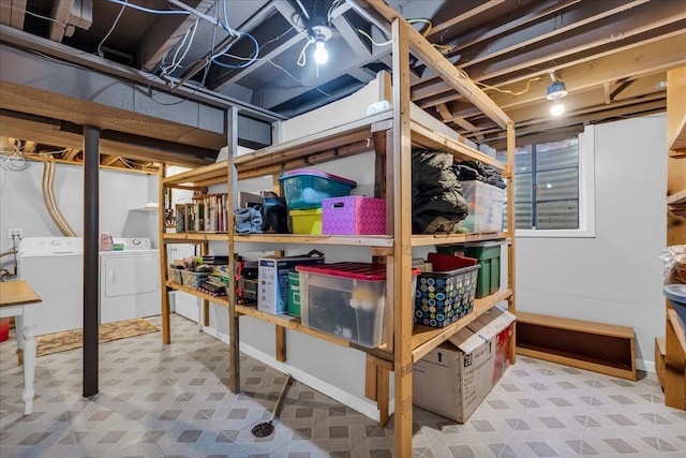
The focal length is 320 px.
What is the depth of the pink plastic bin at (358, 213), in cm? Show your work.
Edges: (321, 216), (386, 216)
Actual size ≈ 32.2 cm
Size in pixels = 386 - 321 = 65 px
Depth = focal length · actual size / size in pixels = 320 · 32.2 / 65 = 158.5 cm
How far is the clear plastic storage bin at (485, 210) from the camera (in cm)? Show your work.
Edges: (477, 180), (477, 233)
Actual size ≈ 34.2 cm
Size in pixels = 233 - 180 = 53 px
Depth = focal length · actual size / size in pixels = 320 · 34.2 / 53 = 206.5 cm
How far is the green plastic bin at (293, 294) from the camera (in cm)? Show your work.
Edges: (293, 270), (294, 316)
Actual size ≈ 28.4 cm
Size in pixels = √((294 - 293)² + (316 - 270)²) = 46 px
Depth = focal length · actual size / size in pixels = 320 · 28.4 / 46 = 197.6 cm
